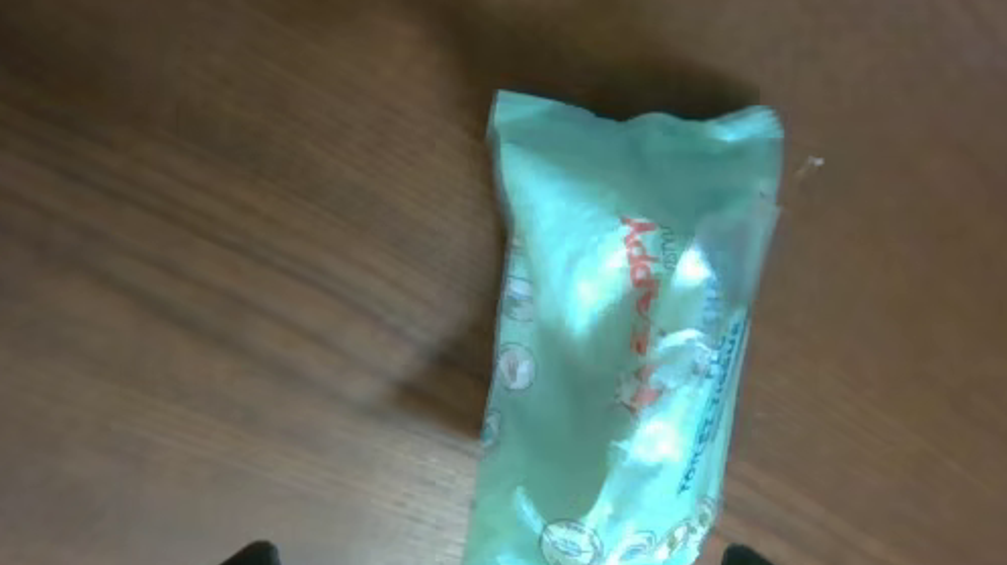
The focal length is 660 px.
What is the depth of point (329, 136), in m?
0.141
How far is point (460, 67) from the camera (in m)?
0.145
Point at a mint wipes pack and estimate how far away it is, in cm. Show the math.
Pixel: (637, 197)
Endpoints: (496, 364), (738, 380)
Apparent size = √((738 - 496)² + (380 - 364)²) = 243 px
Real size ≈ 5.3 cm
Depth = focal length × real size / apparent size = 660 × 5.3 / 243 = 14.4 cm
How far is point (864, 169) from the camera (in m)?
0.193
